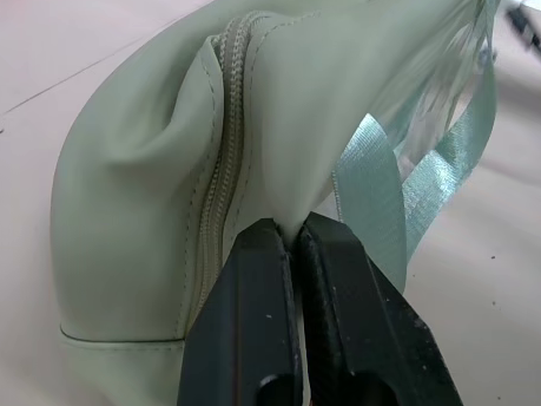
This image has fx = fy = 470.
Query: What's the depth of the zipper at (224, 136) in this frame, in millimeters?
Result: 107 mm
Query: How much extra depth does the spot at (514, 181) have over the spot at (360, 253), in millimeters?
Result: 274 mm
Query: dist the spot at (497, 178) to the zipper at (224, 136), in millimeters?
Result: 298 mm
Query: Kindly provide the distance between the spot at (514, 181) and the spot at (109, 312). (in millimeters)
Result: 323 mm
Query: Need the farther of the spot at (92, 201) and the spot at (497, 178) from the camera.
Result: the spot at (497, 178)
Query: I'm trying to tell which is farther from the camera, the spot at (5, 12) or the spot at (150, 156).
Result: the spot at (5, 12)
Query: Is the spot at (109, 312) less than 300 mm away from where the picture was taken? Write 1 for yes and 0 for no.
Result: 1
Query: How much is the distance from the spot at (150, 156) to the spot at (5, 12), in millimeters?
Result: 365 mm
